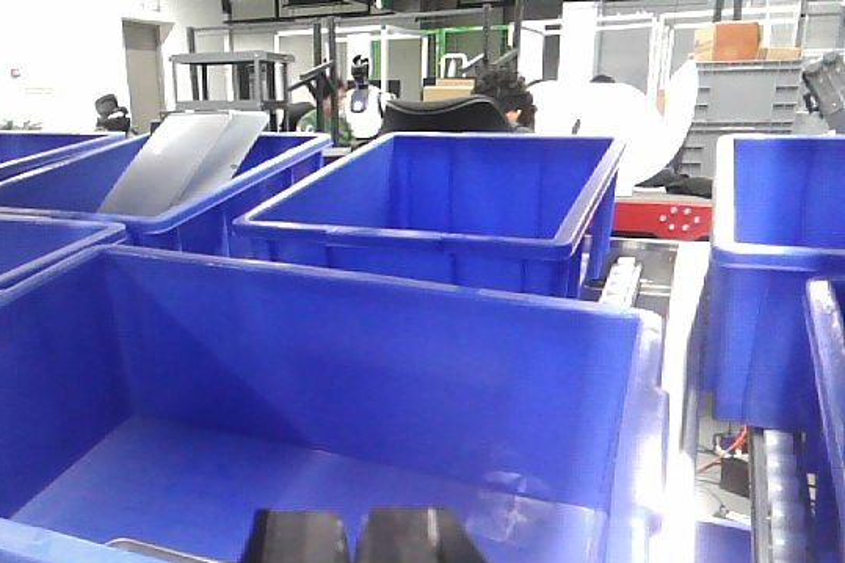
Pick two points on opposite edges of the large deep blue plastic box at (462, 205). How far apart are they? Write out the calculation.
True size ≈ 40.3 cm
Edges: (292, 189), (612, 220)
Apparent size = √((612 - 292)² + (220 - 189)²) = 321 px
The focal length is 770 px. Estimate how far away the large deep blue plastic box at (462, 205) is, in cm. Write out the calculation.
Depth = focal length · true size / apparent size = 770 · 40.3 / 321 = 96.7 cm
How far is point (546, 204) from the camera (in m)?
1.04
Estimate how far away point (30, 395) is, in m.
0.61
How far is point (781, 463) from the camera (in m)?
0.66
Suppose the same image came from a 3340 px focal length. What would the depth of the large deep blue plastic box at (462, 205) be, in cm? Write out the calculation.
Depth = focal length · true size / apparent size = 3340 · 40.3 / 321 = 419.3 cm
